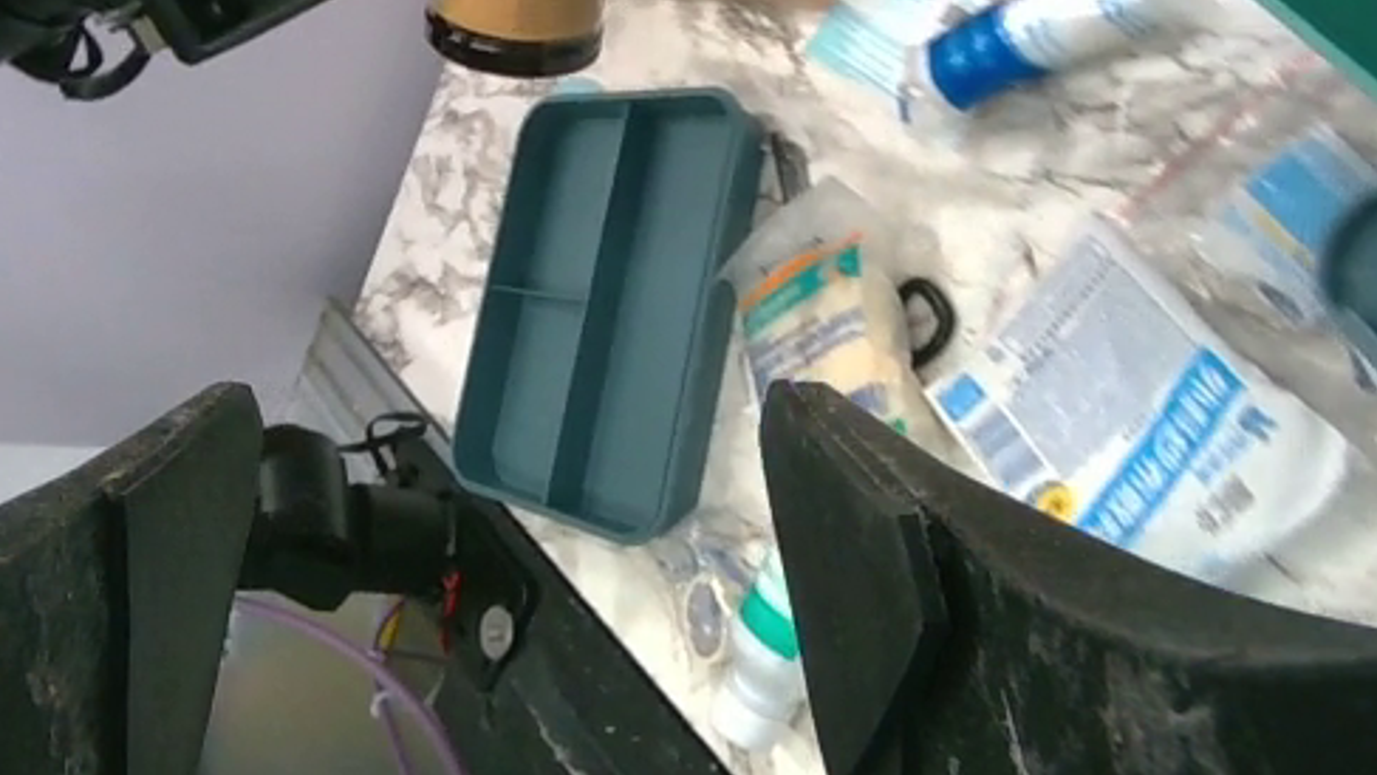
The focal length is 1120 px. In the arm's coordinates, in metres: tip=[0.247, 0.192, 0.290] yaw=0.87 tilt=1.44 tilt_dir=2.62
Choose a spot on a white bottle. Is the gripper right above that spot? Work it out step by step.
White bottle: at (762, 694)
Spot straight below the gripper: (1349, 595)
Gap right in the image ≈ -0.192 m
Gap up in the image ≈ -0.009 m
Image right, in the arm's axes = (cos(yaw), sin(yaw)) = (cos(0.87), sin(0.87)) = (0.645, 0.764)
Image up, in the arm's axes = (-sin(yaw), cos(yaw)) = (-0.764, 0.645)
Move = gap right × image right + gap up × image up = -0.192 × (0.645, 0.764) + (-0.009) × (-0.764, 0.645) = (-0.117, -0.152) m
Target = tip + move = (0.247, 0.192) + (-0.117, -0.152) = (0.130, 0.040) m
Distance to move = √((-0.117)² + (-0.152)²) = 0.192 m
Lined up (within 0.02 m)? 0.192 ≥ 0.02, so no
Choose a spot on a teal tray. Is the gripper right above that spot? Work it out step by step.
Teal tray: at (603, 326)
Spot straight below the gripper: (1349, 595)
Gap right in the image ≈ -0.284 m
Gap up in the image ≈ 0.175 m
Image right, in the arm's axes = (cos(yaw), sin(yaw)) = (cos(0.87), sin(0.87)) = (0.645, 0.764)
Image up, in the arm's axes = (-sin(yaw), cos(yaw)) = (-0.764, 0.645)
Move = gap right × image right + gap up × image up = -0.284 × (0.645, 0.764) + 0.175 × (-0.764, 0.645) = (-0.317, -0.104) m
Target = tip + move = (0.247, 0.192) + (-0.317, -0.104) = (-0.070, 0.088) m
Distance to move = √((-0.317)² + (-0.104)²) = 0.334 m
Lined up (within 0.02 m)? 0.334 ≥ 0.02, so no
